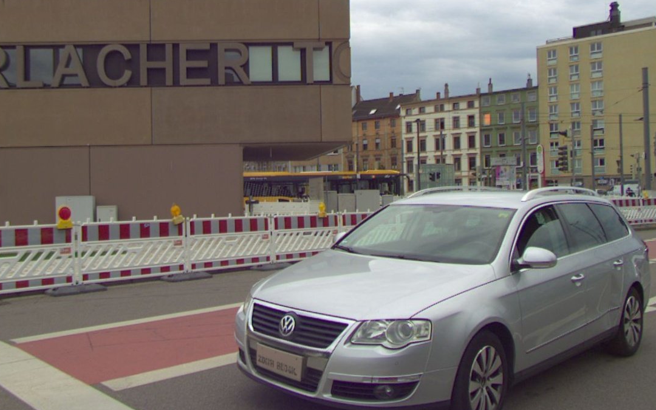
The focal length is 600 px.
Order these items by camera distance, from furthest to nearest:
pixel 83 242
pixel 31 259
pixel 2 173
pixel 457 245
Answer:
pixel 2 173
pixel 31 259
pixel 83 242
pixel 457 245

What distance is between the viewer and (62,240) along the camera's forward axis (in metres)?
8.89

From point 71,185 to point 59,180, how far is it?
410mm

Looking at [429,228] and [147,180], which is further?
[147,180]

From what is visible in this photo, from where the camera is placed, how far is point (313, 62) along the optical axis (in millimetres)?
19438

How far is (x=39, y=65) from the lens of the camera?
67.9 feet

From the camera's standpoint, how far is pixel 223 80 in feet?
61.6

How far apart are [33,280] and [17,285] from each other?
25cm

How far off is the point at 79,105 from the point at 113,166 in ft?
6.99

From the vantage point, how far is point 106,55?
18244 mm

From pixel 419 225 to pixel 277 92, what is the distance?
1360 cm

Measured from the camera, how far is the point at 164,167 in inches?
728

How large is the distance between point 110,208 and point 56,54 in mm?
5127

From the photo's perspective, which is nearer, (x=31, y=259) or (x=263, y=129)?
(x=31, y=259)

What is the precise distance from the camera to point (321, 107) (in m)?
19.4

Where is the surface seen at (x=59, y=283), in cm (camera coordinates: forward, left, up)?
(881, 412, -117)

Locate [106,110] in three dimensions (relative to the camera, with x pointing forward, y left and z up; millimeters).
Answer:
(18090, 6940, 2843)

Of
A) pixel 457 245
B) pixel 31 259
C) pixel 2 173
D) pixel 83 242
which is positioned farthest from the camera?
pixel 2 173

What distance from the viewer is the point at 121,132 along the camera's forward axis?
18199 millimetres

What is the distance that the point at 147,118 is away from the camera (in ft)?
60.2

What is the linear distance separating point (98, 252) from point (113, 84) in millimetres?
6148

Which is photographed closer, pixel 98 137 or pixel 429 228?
pixel 429 228

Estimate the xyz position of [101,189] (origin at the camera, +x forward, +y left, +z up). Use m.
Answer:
(18.11, 7.09, 0.45)
